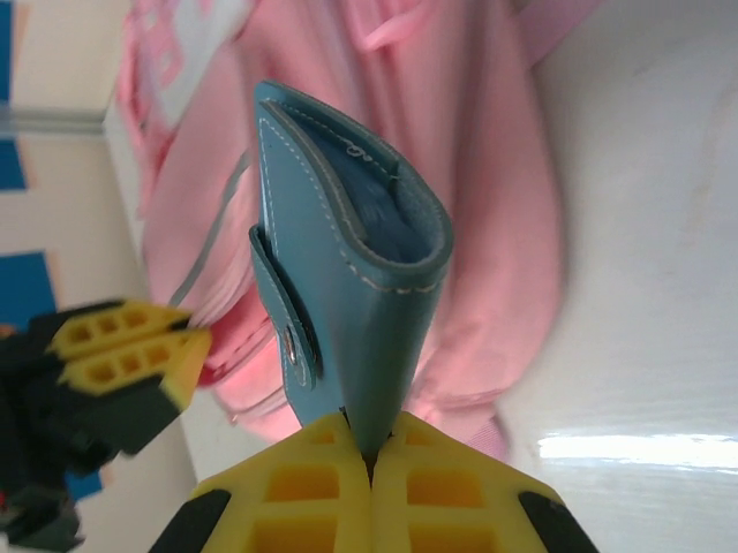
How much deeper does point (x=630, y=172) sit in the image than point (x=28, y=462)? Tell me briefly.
The gap is 1.5 inches.

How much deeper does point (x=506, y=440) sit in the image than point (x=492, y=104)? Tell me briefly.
The gap is 3.0 inches.

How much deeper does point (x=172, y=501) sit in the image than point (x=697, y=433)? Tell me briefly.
The gap is 23.3 inches.

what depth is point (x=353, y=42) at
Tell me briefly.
Around 8.1 inches.

